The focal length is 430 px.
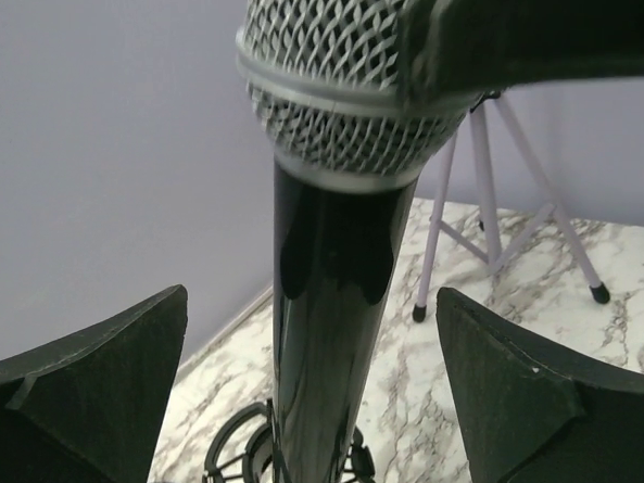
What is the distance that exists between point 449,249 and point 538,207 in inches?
7.14

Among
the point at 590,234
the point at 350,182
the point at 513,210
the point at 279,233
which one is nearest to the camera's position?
the point at 350,182

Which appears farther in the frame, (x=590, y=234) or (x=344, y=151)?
(x=590, y=234)

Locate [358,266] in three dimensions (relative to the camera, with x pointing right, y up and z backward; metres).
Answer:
(0.009, -0.006, -0.104)

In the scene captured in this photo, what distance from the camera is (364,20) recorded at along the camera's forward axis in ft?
0.219

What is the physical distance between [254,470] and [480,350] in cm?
17.4

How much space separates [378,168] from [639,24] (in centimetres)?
4.8

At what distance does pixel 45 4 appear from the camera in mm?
485

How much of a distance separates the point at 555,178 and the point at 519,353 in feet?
2.340

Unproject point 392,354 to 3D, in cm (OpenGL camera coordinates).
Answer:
(9.7, -15.5, -58.1)

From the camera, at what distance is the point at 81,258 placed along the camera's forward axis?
0.571 metres

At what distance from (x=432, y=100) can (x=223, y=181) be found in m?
0.664

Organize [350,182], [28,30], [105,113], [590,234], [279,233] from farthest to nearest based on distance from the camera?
[590,234] > [105,113] > [28,30] > [279,233] > [350,182]

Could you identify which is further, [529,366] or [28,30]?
[28,30]

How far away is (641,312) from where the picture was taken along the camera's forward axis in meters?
0.511

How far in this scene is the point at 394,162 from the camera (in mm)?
83

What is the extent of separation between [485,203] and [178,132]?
0.450m

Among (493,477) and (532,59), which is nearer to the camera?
(532,59)

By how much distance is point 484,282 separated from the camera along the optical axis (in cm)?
63.7

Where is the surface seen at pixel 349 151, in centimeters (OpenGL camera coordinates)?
(0.5, 1.7, -8.0)

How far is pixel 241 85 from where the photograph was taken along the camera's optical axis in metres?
0.690

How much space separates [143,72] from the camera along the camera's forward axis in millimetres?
579

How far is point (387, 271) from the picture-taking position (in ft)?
0.365
